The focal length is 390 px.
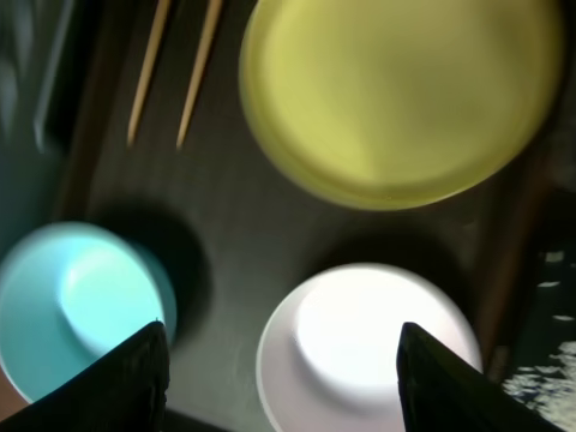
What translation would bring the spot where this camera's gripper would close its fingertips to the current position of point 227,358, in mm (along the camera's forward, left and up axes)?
(178, 40, -65)

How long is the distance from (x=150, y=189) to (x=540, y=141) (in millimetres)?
263

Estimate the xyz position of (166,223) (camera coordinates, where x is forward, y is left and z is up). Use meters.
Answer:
(0.278, 0.088, -0.005)

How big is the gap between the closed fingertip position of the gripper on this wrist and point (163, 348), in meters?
0.027

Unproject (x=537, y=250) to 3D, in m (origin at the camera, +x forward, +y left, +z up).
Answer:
(0.250, -0.158, -0.022)

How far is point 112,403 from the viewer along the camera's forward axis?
63 millimetres

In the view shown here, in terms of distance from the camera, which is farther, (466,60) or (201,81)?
(201,81)

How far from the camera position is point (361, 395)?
259 millimetres

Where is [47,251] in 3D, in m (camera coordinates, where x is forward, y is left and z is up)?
(0.249, 0.157, -0.023)

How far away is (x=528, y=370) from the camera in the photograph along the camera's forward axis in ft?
0.821

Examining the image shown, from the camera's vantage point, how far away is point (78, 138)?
27.7 cm

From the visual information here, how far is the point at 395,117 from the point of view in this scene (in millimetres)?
258

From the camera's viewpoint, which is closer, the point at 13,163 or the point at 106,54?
the point at 13,163

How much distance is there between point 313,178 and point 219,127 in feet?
0.251

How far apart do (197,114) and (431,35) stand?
166 millimetres

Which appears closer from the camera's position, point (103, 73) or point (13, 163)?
point (13, 163)

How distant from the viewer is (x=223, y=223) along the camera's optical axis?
0.273m

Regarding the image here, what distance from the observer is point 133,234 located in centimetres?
28.0

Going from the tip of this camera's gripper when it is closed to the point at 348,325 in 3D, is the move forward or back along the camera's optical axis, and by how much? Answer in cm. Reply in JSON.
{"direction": "forward", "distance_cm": 16.6}

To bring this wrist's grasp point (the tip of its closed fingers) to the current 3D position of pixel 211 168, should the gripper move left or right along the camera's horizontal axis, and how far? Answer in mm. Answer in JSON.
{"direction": "left", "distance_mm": 51}

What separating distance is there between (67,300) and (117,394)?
0.852ft

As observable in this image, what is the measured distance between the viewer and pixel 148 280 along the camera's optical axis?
0.233 meters

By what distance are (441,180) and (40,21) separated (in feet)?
0.887

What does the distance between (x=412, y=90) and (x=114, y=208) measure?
0.224 meters

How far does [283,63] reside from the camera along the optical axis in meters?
0.265
